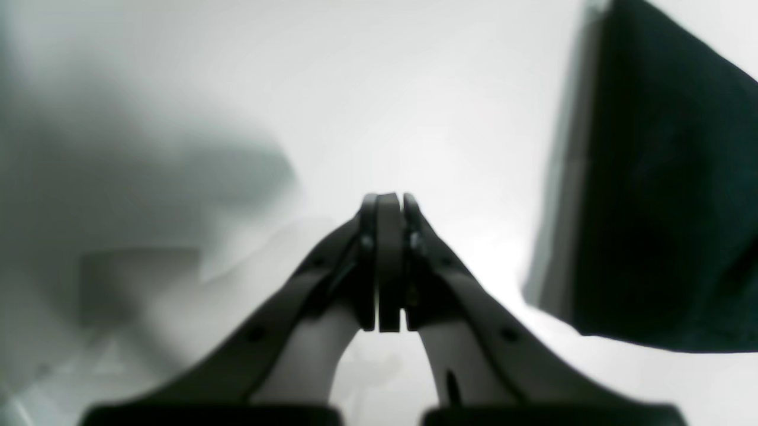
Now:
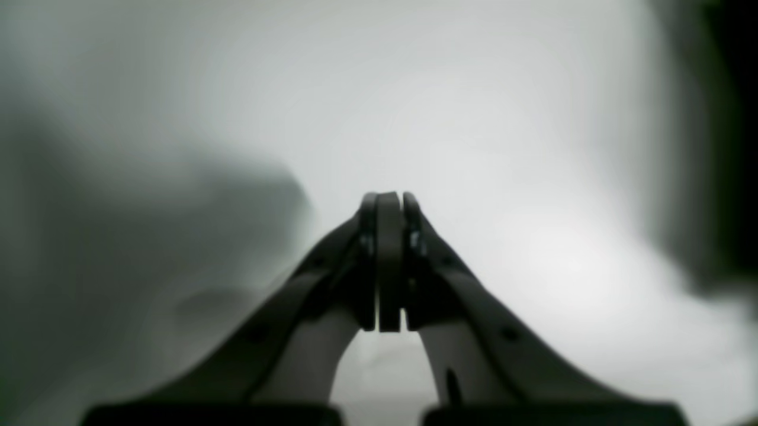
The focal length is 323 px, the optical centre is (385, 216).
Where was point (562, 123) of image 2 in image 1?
[500, 177]
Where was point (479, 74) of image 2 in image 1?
[433, 113]
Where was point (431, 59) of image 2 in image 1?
[389, 87]
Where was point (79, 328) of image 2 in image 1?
out of view
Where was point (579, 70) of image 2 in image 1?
[524, 130]
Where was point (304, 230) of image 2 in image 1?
[223, 240]
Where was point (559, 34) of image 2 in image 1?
[514, 92]
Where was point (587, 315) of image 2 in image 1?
hidden
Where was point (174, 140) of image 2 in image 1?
[83, 112]
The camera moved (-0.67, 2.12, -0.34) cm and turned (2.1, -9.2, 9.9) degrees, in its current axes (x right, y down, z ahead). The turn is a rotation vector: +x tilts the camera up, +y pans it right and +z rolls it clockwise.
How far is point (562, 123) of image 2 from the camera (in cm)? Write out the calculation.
Same point in image 1: (500, 177)
Lens distortion: small
With the camera's turn undone = (500, 177) rotated by (-2.1, 9.2, -9.9) degrees = (553, 161)
Shift in y = 161 - 123 = 38 px
Pixels from centre = 161 - 216 = -55 px
Depth = (focal length * move down - pixels from centre * move ahead) / shift = (323 * 2.12 - (-55) * (-0.34)) / 38 = (684.76 - 18.7) / 38 = 666.06 / 38 = 17.5 cm
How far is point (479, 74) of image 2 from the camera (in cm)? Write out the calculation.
Same point in image 1: (433, 113)
Lens distortion: small
With the camera's turn undone = (433, 113) rotated by (-2.1, 9.2, -9.9) degrees = (468, 111)
Shift in y = 111 - 74 = 37 px
Pixels from centre = 111 - 216 = -105 px
Depth = (focal length * move down - pixels from centre * move ahead) / shift = (323 * 2.12 - (-105) * (-0.34)) / 37 = (684.76 - 35.7) / 37 = 649.06 / 37 = 17.5 cm
